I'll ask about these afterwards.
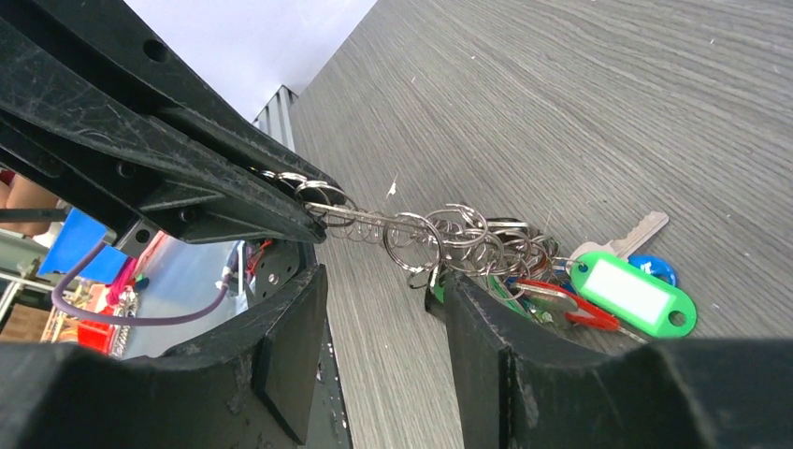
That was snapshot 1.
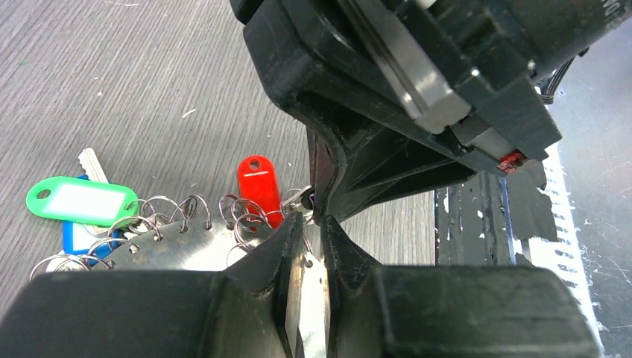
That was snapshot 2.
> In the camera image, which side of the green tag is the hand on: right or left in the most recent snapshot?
Right
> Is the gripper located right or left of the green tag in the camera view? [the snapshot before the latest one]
Left
